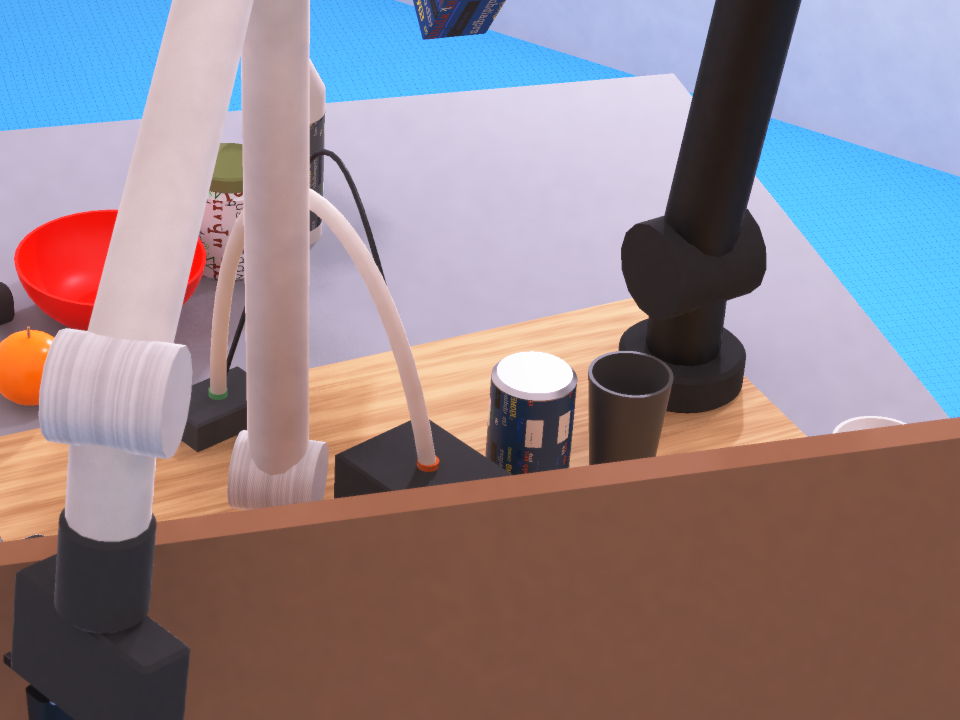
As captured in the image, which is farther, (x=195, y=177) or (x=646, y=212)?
(x=646, y=212)

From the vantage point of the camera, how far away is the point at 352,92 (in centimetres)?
447.3

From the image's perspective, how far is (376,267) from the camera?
176.4 cm

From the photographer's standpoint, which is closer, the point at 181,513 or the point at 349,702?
the point at 349,702

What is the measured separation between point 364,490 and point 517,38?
2.967 metres

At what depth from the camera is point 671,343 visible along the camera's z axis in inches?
81.48

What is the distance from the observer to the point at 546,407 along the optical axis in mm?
1876

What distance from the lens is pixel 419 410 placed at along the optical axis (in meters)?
1.796

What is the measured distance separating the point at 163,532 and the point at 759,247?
0.845 meters

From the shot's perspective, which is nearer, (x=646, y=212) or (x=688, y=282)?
(x=688, y=282)

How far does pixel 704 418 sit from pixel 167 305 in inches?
38.36

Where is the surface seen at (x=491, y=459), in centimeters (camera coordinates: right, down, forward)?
(0.9, 7.7, 192.0)

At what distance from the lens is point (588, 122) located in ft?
8.269

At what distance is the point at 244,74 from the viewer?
1.483m

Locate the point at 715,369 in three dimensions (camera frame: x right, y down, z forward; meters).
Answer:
(0.197, 0.008, 2.076)

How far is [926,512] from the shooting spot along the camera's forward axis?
1.462m

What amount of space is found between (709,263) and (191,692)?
2.549 feet
